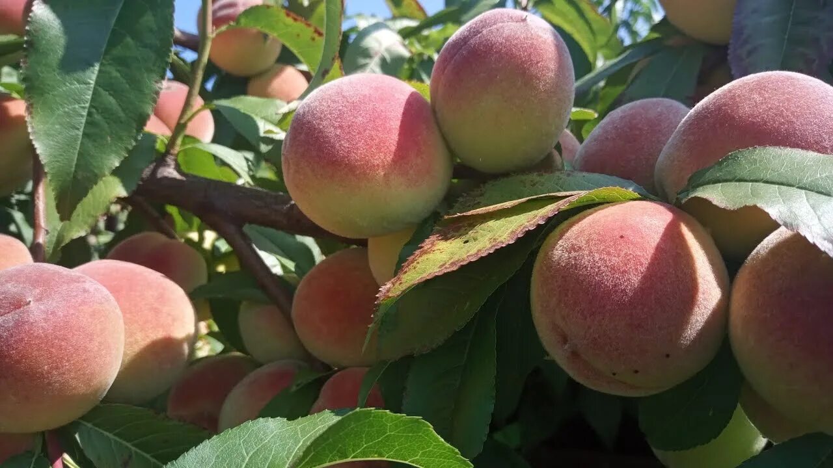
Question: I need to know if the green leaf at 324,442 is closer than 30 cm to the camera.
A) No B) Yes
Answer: A) No

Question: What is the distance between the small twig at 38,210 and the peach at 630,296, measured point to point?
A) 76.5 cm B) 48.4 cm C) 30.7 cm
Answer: C) 30.7 cm

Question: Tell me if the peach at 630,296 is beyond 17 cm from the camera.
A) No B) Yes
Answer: B) Yes

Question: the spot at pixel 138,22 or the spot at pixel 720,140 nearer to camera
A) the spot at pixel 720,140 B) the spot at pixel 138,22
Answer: A) the spot at pixel 720,140

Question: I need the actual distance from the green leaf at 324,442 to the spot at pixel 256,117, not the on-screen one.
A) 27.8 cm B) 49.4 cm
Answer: A) 27.8 cm

